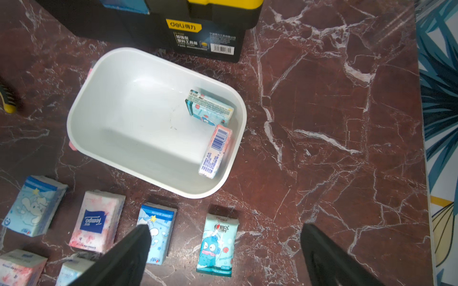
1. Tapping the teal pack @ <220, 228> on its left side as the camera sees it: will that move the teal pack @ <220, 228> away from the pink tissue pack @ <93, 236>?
Yes.
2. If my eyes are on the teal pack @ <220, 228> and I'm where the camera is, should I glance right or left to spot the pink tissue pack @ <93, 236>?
Left.
